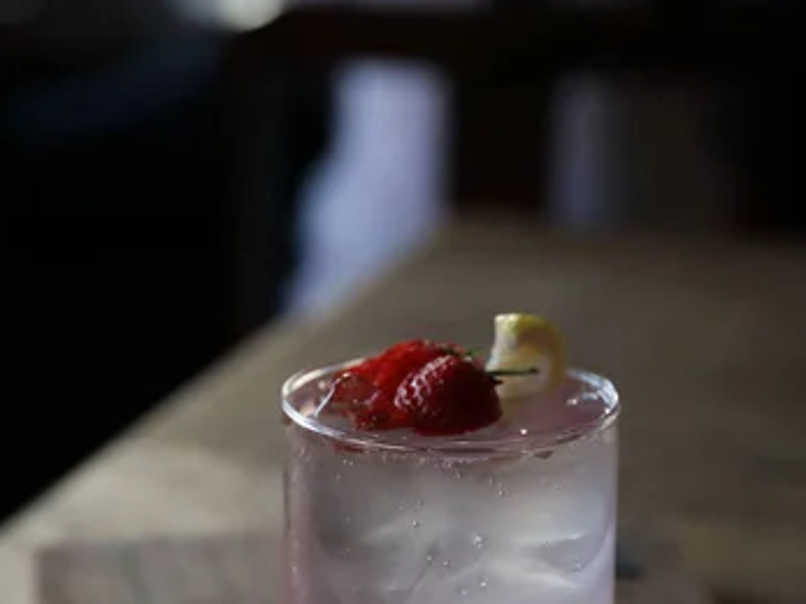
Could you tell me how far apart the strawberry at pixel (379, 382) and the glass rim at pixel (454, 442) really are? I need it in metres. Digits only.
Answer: 0.037
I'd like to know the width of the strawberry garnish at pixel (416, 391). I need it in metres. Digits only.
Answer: 0.023
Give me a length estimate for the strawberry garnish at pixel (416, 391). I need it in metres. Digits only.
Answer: 0.042
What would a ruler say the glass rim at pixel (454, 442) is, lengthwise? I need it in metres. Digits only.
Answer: 0.080
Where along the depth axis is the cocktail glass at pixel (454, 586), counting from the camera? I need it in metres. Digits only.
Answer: 0.665
